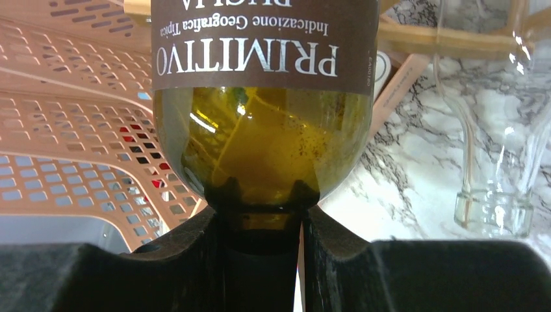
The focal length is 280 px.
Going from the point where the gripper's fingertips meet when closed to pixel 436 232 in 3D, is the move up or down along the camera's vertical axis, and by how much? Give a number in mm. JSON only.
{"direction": "down", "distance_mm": 38}

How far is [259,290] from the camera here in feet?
0.33

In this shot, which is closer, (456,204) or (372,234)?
(456,204)

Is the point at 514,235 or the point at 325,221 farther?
the point at 514,235

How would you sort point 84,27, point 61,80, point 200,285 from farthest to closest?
point 84,27
point 61,80
point 200,285

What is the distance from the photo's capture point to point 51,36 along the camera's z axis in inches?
11.46

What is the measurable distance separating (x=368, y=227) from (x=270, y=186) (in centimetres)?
17.9

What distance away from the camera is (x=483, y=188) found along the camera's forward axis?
0.632 feet

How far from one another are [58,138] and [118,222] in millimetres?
116

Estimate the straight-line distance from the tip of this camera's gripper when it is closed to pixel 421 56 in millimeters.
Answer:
138

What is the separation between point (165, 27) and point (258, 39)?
0.03 m

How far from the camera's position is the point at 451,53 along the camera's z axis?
0.498ft

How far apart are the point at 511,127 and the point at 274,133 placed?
18.2 cm

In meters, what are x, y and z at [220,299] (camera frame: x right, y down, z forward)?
(-0.019, 0.047, 0.093)

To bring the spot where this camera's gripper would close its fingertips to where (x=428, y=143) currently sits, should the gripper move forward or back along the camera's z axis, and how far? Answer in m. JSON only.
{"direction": "forward", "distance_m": 0.062}

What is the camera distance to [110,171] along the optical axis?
399mm

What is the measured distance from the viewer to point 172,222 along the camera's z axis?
0.28m

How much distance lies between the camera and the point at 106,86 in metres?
0.26

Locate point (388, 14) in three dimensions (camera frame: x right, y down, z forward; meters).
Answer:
(0.088, -0.113, 0.220)

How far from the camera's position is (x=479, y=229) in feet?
0.64

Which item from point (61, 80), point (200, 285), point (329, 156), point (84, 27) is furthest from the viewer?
point (84, 27)

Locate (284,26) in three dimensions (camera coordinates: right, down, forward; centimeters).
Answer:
(0.2, -3.8, 8.1)

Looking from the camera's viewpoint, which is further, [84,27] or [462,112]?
[84,27]

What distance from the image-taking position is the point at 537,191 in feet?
0.58

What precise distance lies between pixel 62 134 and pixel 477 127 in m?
0.39

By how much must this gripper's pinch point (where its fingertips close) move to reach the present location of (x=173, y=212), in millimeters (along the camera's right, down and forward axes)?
(-100, 37, 138)
